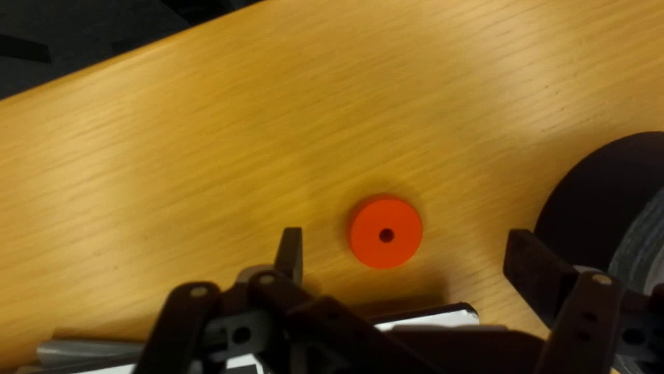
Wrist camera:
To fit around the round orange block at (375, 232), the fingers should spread 4 cm.
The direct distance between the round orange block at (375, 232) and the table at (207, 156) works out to 8 cm.
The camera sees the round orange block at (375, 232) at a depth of 18 cm.
